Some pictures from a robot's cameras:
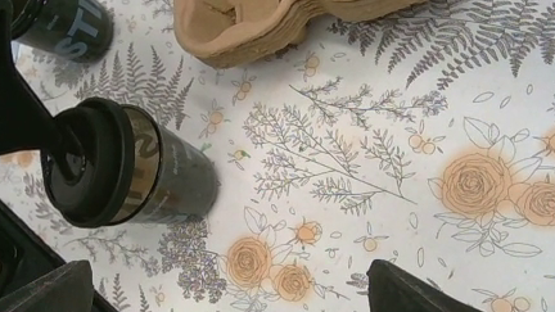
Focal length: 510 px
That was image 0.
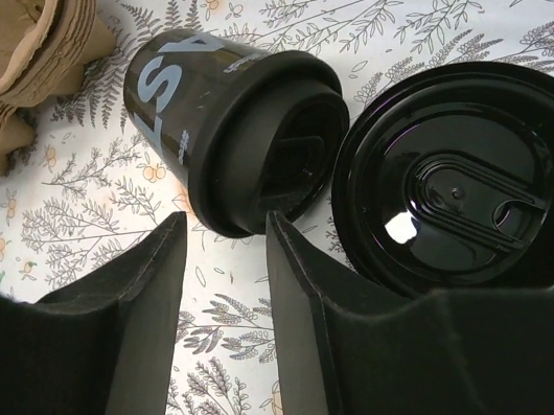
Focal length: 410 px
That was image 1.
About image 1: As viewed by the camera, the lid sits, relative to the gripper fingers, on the right.
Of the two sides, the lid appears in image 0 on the left.
